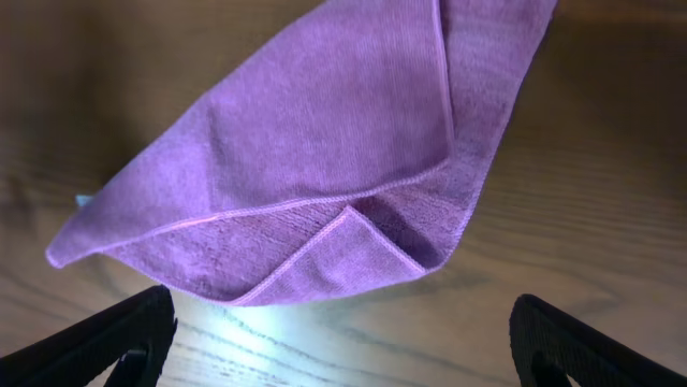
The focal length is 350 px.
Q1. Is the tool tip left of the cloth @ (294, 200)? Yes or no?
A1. No.

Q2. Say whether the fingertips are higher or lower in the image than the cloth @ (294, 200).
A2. Lower.

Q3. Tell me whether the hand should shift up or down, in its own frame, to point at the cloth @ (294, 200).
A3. Down.

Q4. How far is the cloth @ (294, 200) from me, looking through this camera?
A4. 24.0 cm.

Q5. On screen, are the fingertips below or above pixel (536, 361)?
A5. Above.

